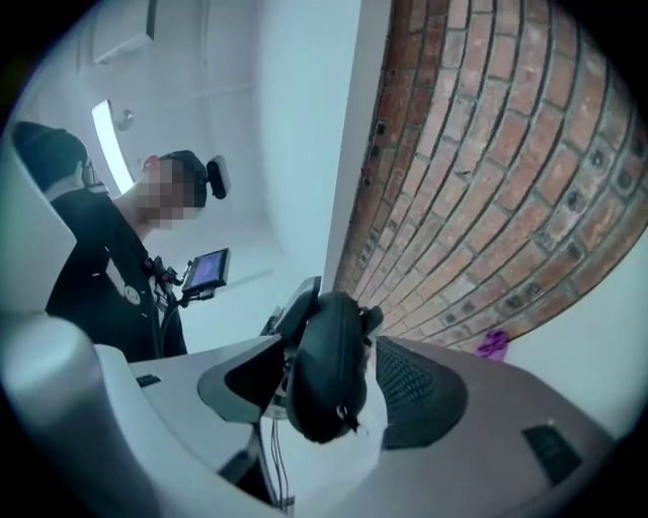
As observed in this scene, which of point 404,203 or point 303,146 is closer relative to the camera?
point 404,203

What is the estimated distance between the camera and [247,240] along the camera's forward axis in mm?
1892

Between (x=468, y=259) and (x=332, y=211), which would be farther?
(x=332, y=211)

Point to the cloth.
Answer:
(493, 344)

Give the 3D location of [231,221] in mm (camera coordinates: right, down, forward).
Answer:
(-1490, -630, 2081)

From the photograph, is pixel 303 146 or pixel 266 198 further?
pixel 266 198

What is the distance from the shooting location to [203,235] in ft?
6.11

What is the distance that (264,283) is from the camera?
5.122 ft

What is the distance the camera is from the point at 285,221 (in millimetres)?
1277

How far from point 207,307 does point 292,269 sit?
3.295 feet

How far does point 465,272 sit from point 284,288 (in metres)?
1.50

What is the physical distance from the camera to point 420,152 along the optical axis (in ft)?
1.05

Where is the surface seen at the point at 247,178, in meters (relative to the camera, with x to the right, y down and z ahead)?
(-1.035, -1.073, 1.687)

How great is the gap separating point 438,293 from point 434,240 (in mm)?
173

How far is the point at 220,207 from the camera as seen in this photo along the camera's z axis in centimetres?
184.5

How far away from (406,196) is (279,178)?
0.95 m

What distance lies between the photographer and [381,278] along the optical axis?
65.8 centimetres

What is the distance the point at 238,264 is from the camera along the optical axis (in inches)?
65.28
